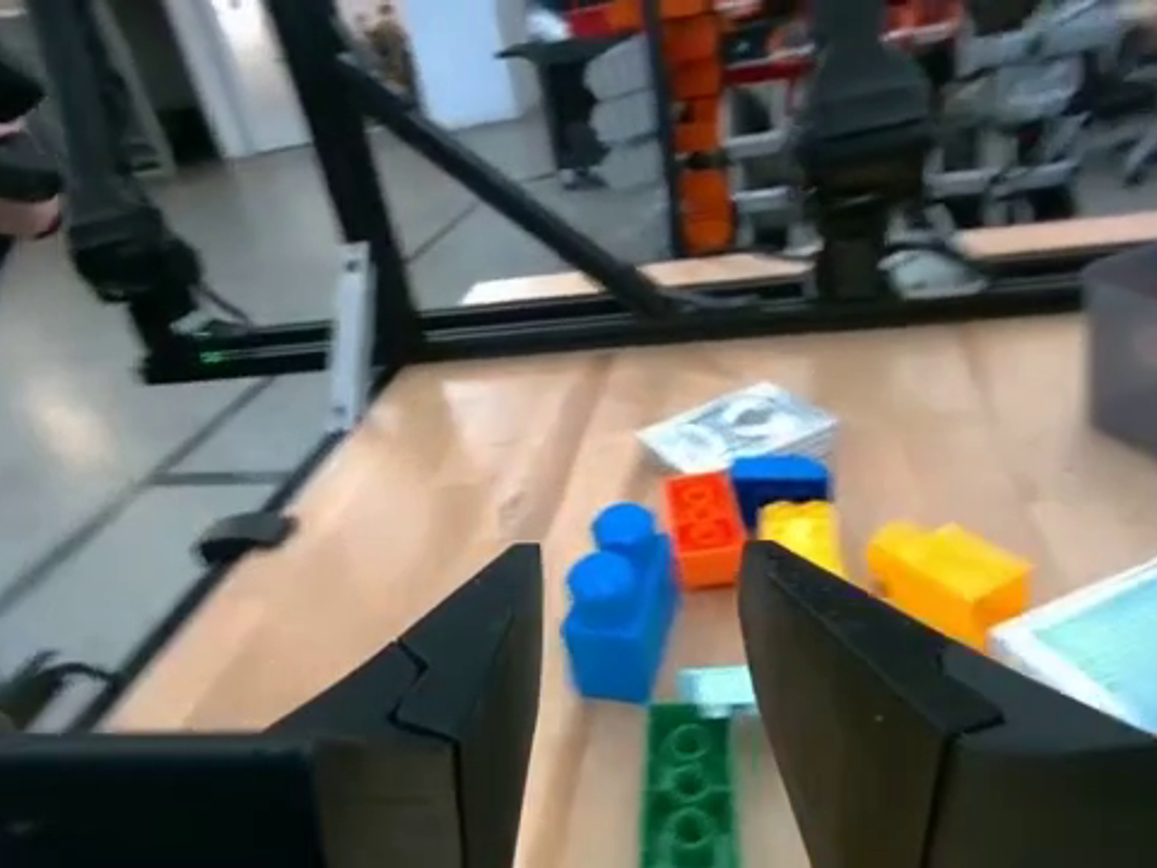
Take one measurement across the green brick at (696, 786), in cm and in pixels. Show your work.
Actual size ≈ 2.9 cm
Opposite edges: (644, 786), (731, 786)
Size in pixels = 731 - 644 = 87 px
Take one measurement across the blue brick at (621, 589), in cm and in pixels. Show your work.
Actual size ≈ 7.9 cm
Opposite edges: (611, 698), (630, 503)
Size in pixels = √((630 - 611)² + (698 - 503)²) = 196 px
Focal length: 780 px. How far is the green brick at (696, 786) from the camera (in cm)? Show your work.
Distance from the camera = focal length × actual size / size in pixels = 780 × 2.9 / 87 = 26.0 cm
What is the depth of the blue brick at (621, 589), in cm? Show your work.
Distance from the camera = focal length × actual size / size in pixels = 780 × 7.9 / 196 = 31.4 cm
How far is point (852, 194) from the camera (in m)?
0.52
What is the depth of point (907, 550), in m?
0.32
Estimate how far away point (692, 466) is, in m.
0.42
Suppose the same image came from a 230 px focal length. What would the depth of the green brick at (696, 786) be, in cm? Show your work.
Distance from the camera = focal length × actual size / size in pixels = 230 × 2.9 / 87 = 7.7 cm
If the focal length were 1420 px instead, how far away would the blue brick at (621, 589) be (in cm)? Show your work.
Distance from the camera = focal length × actual size / size in pixels = 1420 × 7.9 / 196 = 57.2 cm
